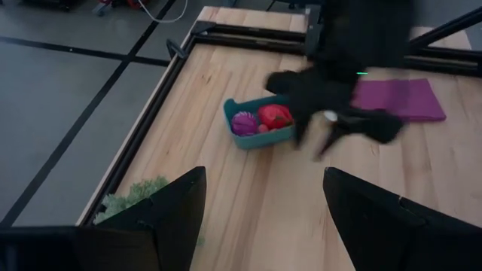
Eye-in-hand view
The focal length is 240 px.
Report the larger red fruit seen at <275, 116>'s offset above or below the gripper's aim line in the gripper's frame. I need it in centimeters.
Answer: 6.9 centimeters down
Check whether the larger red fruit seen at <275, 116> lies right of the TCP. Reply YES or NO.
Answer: YES
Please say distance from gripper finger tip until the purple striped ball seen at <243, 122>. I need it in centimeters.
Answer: about 36.7 centimeters
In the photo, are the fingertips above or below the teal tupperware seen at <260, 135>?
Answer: below
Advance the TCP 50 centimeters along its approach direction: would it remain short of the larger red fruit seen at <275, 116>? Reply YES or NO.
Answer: NO
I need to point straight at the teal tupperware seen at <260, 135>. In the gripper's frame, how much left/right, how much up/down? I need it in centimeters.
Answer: 2.1 centimeters right and 9.4 centimeters down
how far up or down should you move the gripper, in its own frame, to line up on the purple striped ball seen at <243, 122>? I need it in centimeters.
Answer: 7.8 centimeters down
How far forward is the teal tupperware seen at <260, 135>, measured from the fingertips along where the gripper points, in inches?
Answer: about 12.8 inches
